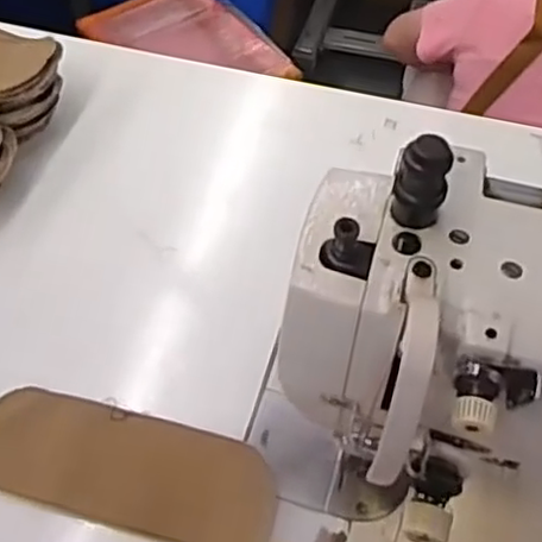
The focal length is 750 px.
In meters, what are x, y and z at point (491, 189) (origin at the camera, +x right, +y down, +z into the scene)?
(0.098, -0.038, 0.340)

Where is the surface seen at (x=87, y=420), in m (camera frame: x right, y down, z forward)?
(-0.117, 0.093, 0.478)

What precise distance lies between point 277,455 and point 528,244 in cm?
23.5

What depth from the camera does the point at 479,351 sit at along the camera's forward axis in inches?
10.92

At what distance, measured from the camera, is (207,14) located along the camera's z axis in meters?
1.21

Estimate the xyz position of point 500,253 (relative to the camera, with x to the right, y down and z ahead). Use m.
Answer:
(0.088, -0.008, 0.294)

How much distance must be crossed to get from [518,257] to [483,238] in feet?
0.05

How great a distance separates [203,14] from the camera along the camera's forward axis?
121.1 cm

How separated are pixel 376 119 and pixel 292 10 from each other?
1079 millimetres

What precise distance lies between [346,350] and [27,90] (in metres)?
0.41

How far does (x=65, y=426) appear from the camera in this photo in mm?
474

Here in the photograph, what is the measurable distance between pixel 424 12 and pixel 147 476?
0.87 m

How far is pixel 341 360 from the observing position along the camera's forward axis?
1.016 ft

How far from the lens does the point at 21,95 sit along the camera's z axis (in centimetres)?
58.9

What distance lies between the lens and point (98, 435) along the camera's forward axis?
47.2cm

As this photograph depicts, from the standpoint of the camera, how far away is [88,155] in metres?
0.62

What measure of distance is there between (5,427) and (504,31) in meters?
0.81

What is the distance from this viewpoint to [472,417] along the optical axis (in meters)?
0.27
